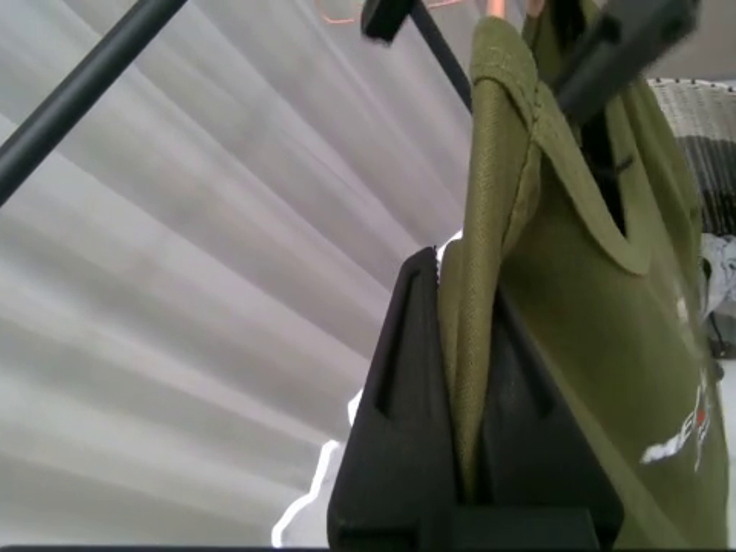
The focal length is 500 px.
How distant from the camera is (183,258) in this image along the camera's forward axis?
43.25 inches

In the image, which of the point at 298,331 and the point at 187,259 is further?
the point at 298,331

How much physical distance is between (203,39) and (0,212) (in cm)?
48.8

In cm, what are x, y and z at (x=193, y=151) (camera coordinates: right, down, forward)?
(-35.9, -26.0, 106.0)

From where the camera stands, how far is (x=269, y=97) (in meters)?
1.127

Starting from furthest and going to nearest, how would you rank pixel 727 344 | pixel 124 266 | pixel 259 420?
pixel 259 420, pixel 124 266, pixel 727 344

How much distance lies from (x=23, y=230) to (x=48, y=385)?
0.303m

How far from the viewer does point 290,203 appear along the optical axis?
48.07 inches

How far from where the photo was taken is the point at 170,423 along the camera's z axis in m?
1.166

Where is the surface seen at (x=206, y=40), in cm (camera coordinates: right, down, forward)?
(-32.2, -47.2, 102.0)

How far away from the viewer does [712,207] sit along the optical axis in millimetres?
1077

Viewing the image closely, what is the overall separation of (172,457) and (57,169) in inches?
26.54

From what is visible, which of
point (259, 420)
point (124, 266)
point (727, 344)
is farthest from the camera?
point (259, 420)

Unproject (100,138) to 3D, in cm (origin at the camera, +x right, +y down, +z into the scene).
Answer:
(-49.2, -25.4, 95.2)

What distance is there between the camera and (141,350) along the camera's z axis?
1088 millimetres

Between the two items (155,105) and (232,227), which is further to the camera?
(232,227)

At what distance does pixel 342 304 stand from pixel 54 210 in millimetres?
706

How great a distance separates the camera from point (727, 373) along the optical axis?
3.211 feet

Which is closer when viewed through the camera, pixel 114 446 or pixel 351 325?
pixel 114 446

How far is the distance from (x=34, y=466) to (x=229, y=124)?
0.788 metres

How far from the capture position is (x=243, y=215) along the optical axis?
1.157m

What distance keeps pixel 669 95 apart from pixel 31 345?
51.11 inches

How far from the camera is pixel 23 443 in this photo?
3.266ft
